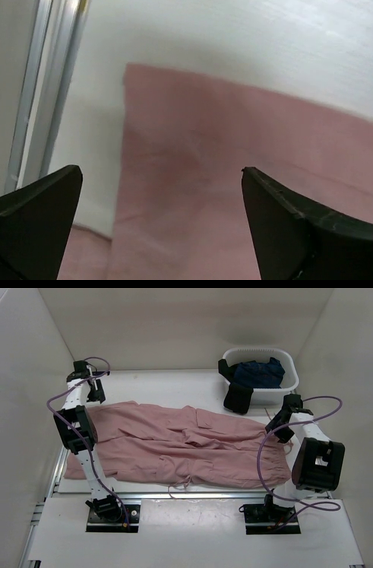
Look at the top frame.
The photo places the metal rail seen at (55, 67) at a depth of 224 mm.
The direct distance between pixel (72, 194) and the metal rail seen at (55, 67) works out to 129 mm.
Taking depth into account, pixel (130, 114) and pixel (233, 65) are 82 mm apart.
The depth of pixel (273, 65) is 195 mm.
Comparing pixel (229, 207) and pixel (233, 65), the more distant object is pixel (229, 207).
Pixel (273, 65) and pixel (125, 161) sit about 129 mm from each other.
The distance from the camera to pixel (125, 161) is 235 mm.
